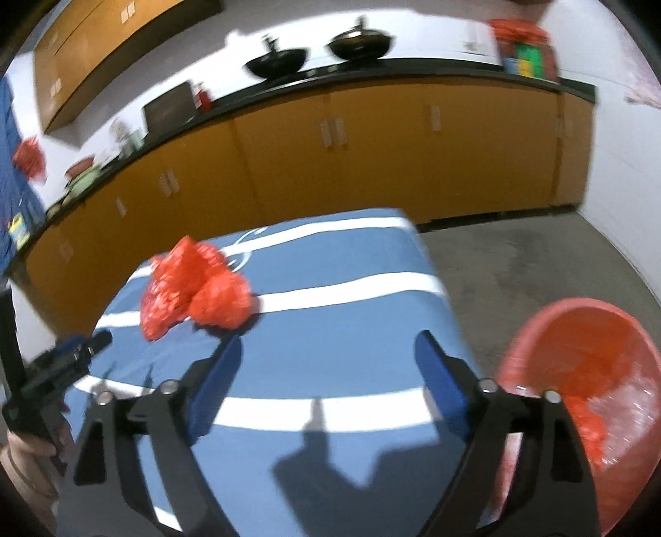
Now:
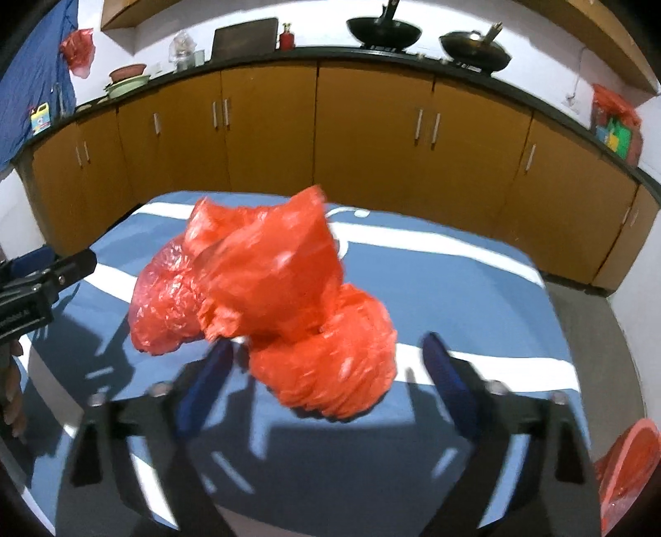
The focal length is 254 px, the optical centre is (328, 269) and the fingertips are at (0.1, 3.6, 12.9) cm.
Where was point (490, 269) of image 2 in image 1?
[343, 231]
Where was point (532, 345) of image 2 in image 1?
[370, 269]
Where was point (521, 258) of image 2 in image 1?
[382, 214]
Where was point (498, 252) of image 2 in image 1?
[357, 217]
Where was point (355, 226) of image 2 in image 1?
[254, 240]
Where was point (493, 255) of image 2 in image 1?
[350, 221]
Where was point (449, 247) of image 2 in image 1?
[312, 229]
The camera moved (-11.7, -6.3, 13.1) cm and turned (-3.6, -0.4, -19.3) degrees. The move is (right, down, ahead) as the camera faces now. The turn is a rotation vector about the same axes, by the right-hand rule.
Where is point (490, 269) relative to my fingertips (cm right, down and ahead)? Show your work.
Match in image 1: (343, 231)
Lens distortion: too large to triangulate
Estimated depth ≈ 21.5 cm
Right of the camera ≈ 16.1 cm
Down from the camera ≈ -0.1 cm
Offset = (right, down, depth) - fingertips = (16.1, -0.1, 21.5) - (0.1, 3.6, 12.9) = (16.0, -3.7, 8.6) cm
Between the fingers? no
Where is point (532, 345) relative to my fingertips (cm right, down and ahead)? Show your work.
Match in image 1: (370, 269)
Lens distortion: too large to triangulate
Estimated depth ≈ 14.9 cm
Right of the camera ≈ 16.4 cm
Down from the camera ≈ 6.1 cm
Offset = (right, down, depth) - fingertips = (16.4, 6.1, 14.9) - (0.1, 3.6, 12.9) = (16.3, 2.5, 2.0) cm
Between the fingers? no
